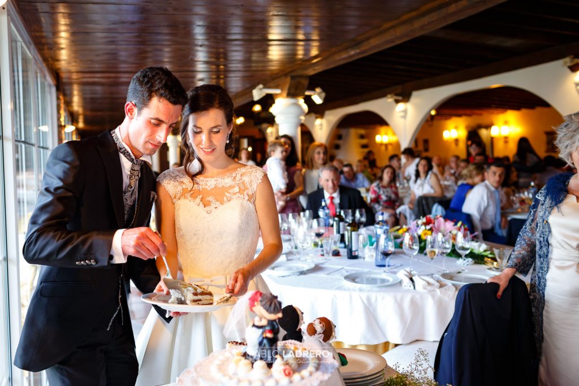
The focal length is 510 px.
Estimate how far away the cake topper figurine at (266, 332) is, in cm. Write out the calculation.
Edge pixels: (266, 293), (260, 360)
True size ≈ 15.1 cm
Apparent size = √((266 - 260)² + (360 - 293)²) = 67 px
Distance from the camera = focal length · true size / apparent size = 510 · 15.1 / 67 = 114.9 cm
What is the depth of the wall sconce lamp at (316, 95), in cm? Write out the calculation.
Edge pixels: (306, 90), (322, 103)
True size ≈ 31.1 cm
Apparent size = √((322 - 306)² + (103 - 90)²) = 21 px
Distance from the camera = focal length · true size / apparent size = 510 · 31.1 / 21 = 755.3 cm
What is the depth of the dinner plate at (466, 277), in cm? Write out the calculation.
Edge pixels: (439, 276), (488, 277)
True size ≈ 27.6 cm
Apparent size = √((488 - 439)² + (277 - 276)²) = 49 px
Distance from the camera = focal length · true size / apparent size = 510 · 27.6 / 49 = 287.3 cm
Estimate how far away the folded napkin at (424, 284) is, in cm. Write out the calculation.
Edge pixels: (414, 282), (440, 285)
True size ≈ 14.0 cm
Apparent size = √((440 - 414)² + (285 - 282)²) = 26 px
Distance from the camera = focal length · true size / apparent size = 510 · 14.0 / 26 = 274.6 cm
